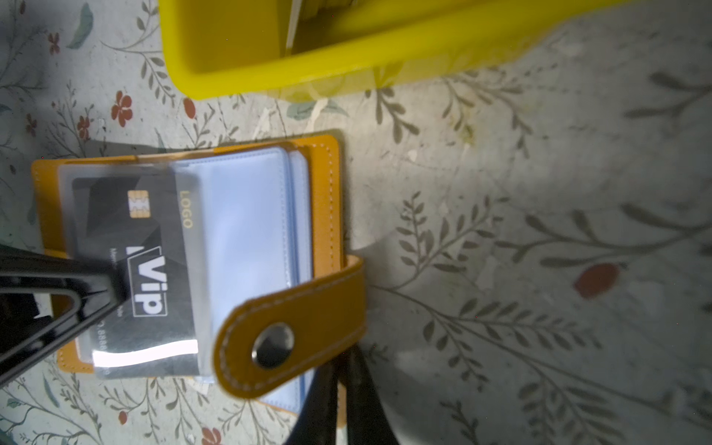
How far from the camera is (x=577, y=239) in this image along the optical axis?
0.224ft

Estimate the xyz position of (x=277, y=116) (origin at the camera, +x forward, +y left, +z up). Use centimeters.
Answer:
(9.7, 2.6, 3.7)

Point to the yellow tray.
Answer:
(247, 73)

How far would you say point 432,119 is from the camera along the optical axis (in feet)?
0.26

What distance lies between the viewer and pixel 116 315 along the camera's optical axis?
118 mm

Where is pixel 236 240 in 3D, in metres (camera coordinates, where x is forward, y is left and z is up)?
(0.100, 0.043, -0.009)

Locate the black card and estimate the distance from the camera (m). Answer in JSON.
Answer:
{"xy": [154, 238], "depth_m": 0.112}

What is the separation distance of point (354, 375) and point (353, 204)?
0.169 feet

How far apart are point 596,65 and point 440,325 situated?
80mm

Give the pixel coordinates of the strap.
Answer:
[308,320]

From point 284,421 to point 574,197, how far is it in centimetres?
13.4

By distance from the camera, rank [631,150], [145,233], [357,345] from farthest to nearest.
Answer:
[145,233]
[357,345]
[631,150]

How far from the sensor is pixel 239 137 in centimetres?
10.5

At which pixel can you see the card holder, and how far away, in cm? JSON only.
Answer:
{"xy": [327, 200], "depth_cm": 8.9}

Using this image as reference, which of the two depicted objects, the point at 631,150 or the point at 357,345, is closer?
the point at 631,150

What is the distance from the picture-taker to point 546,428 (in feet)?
0.25

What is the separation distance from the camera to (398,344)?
0.293 feet

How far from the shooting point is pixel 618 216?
6.5cm

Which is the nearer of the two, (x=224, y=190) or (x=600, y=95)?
(x=600, y=95)

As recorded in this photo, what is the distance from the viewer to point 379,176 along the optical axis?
0.281 ft

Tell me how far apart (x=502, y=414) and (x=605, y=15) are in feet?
0.35
